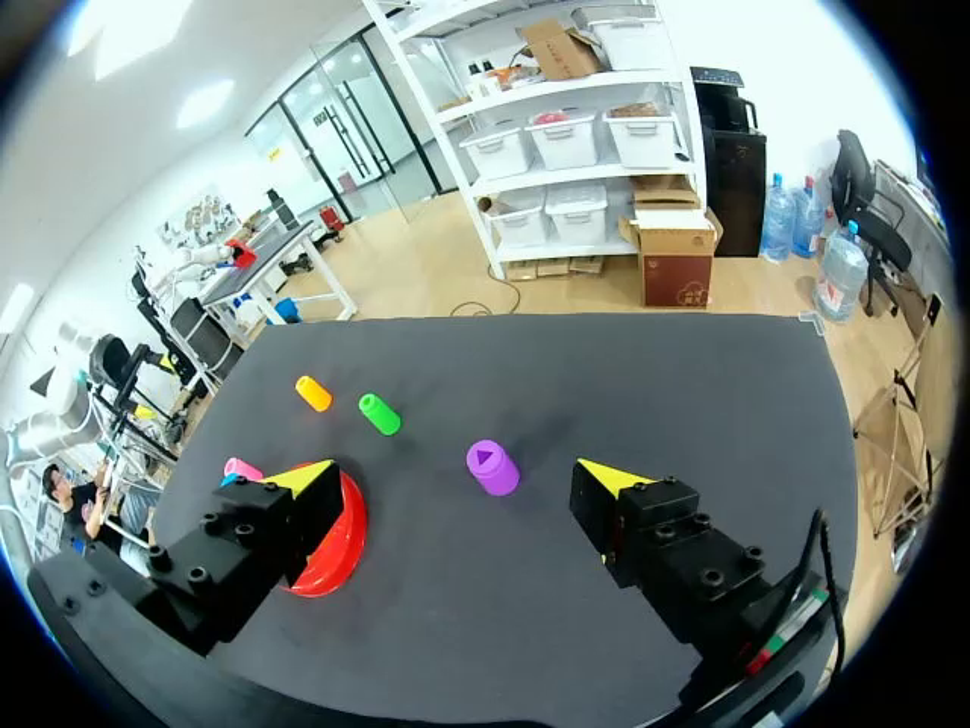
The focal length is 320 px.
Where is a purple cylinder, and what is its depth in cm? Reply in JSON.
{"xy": [490, 463], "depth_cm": 24.5}
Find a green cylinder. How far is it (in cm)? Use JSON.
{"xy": [372, 405], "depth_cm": 35.3}
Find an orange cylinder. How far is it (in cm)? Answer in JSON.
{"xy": [311, 390], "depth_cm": 43.7}
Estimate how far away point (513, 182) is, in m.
1.36
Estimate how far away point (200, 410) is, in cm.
233.4
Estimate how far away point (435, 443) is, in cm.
34.3
